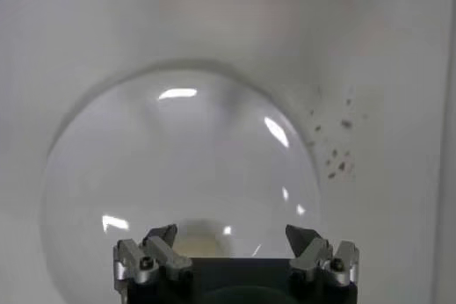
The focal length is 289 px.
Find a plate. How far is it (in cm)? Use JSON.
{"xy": [110, 158], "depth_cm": 32.8}
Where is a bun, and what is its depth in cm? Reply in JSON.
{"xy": [197, 239], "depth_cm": 34.8}
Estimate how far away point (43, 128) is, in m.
0.326
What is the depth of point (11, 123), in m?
0.321
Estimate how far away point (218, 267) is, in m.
0.158
